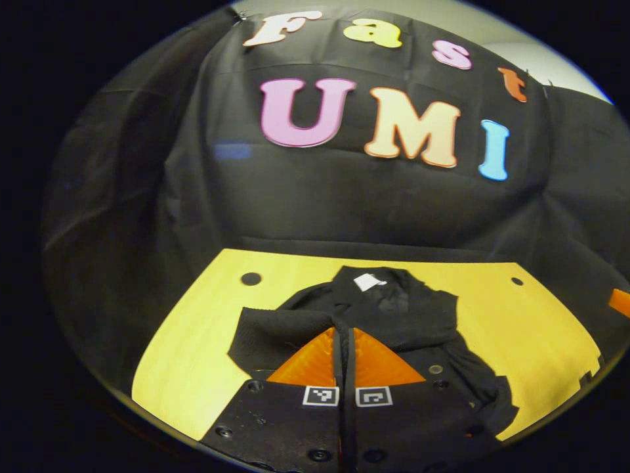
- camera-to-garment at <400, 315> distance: 0.35 m
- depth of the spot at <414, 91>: 0.46 m
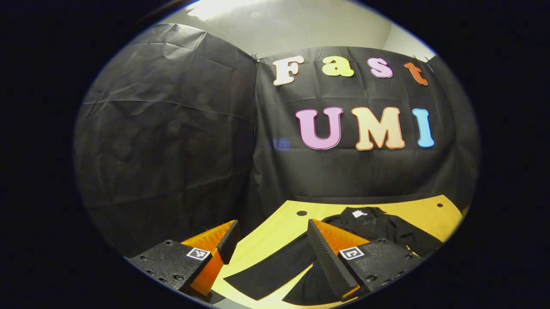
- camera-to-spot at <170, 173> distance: 0.39 m
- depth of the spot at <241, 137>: 0.84 m
